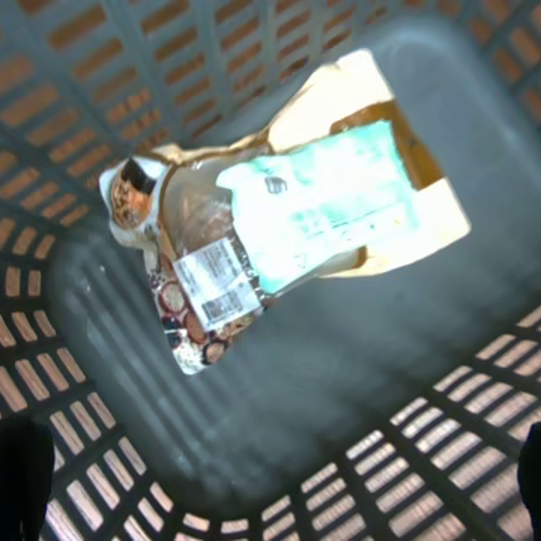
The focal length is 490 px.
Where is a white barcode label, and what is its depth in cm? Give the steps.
Pixel: (211, 275)
Endpoints: (198, 249), (233, 319)
Span in pixels = √((233 - 198)² + (319 - 249)²) = 78 px
Physical span ≈ 4.9 cm
Distance = focal length · physical span / span in pixels = 490 · 4.9 / 78 = 30.8 cm
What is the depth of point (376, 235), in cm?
31.4
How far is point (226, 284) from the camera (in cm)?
30.3
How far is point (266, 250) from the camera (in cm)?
29.4
